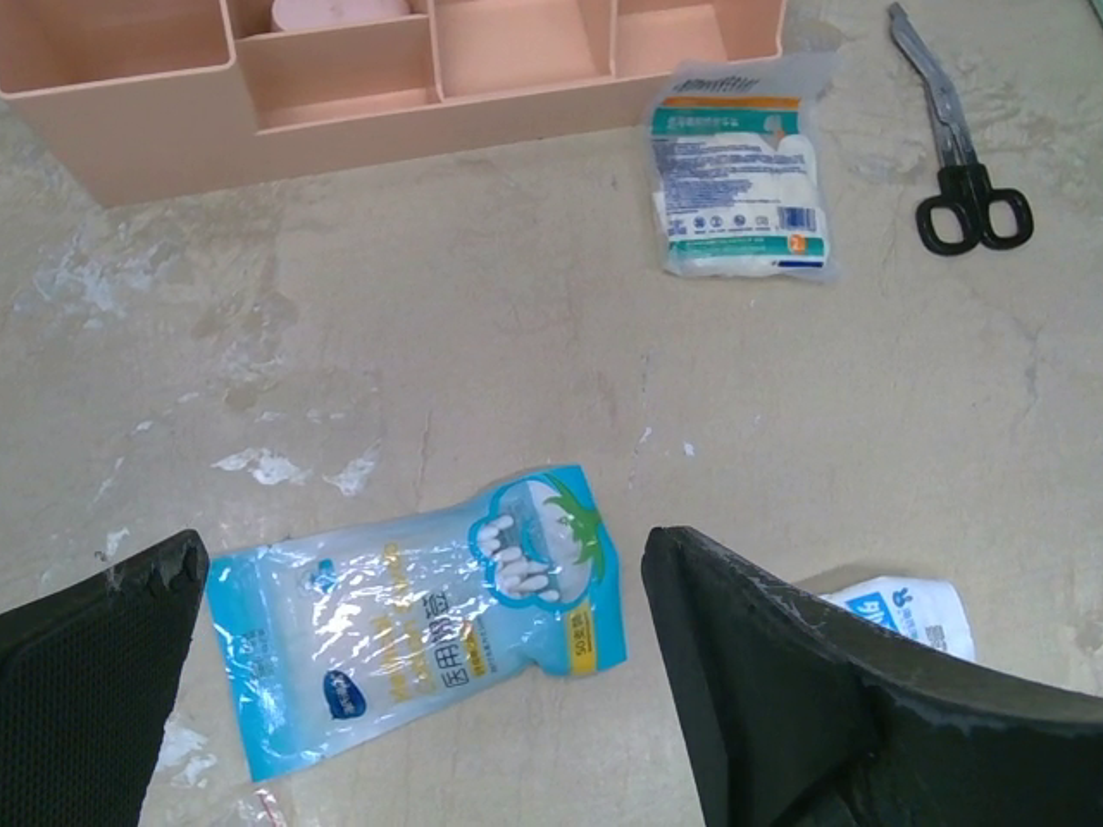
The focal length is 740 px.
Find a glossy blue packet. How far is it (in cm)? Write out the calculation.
Pixel: (378, 619)
Edges: (227, 672), (618, 565)
Apparent size = √((618 − 227)² + (672 − 565)²) = 405 px
Physical size ≈ 17.3 cm
Distance = focal length × physical size / apparent size = 740 × 17.3 / 405 = 31.6 cm
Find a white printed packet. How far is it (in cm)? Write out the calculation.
Pixel: (733, 150)
Edges: (741, 62), (741, 276)
Apparent size = 276 − 62 = 214 px
Physical size ≈ 9.9 cm
Distance = focal length × physical size / apparent size = 740 × 9.9 / 214 = 34.2 cm
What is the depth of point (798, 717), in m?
0.093
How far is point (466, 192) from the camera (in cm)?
36.0
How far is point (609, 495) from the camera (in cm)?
34.4
